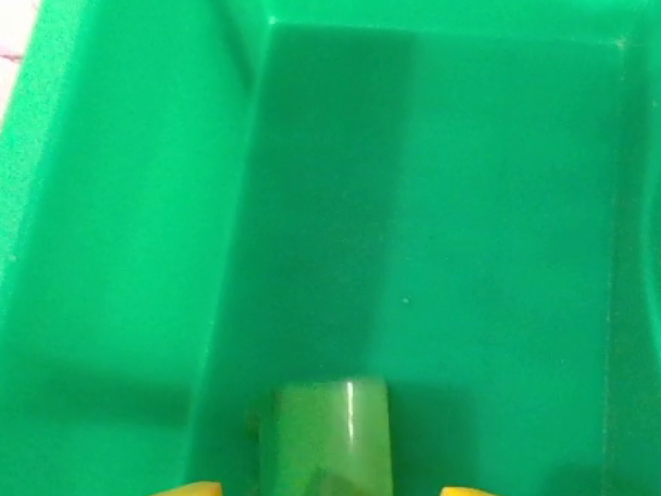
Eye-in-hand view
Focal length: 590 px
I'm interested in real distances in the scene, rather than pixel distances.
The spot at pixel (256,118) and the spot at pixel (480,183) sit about six centimetres from each other.
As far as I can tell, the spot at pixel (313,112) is seventeen centimetres from the camera.
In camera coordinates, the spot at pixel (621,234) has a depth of fourteen centimetres.
